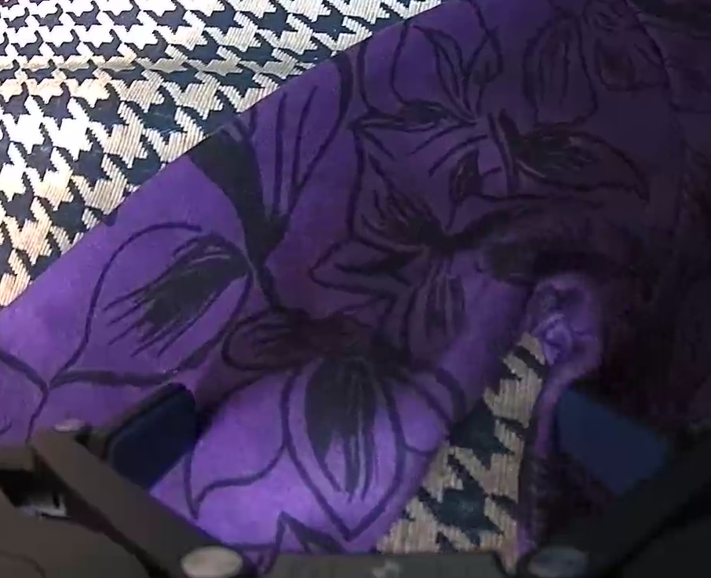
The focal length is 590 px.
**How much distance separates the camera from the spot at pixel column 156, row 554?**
0.066 m

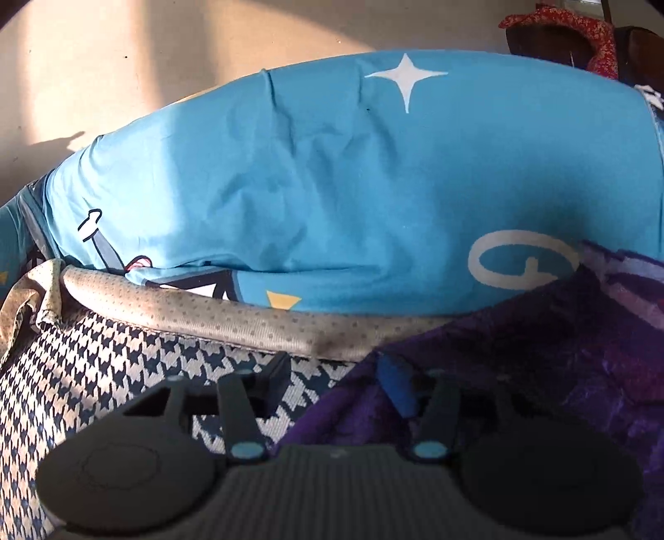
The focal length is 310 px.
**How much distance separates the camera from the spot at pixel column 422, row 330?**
0.173 m

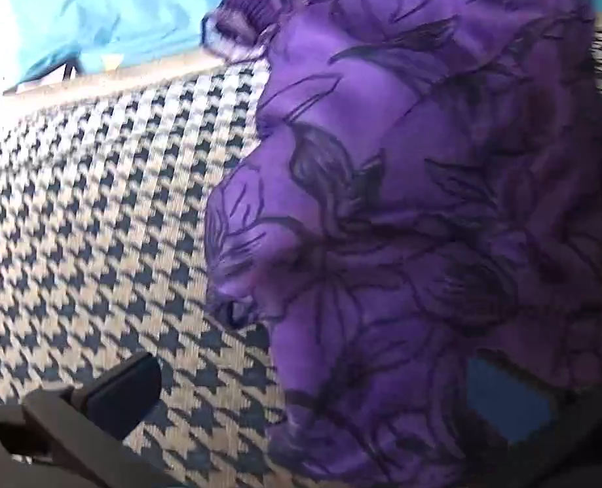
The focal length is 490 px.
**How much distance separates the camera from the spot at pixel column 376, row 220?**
0.206 m

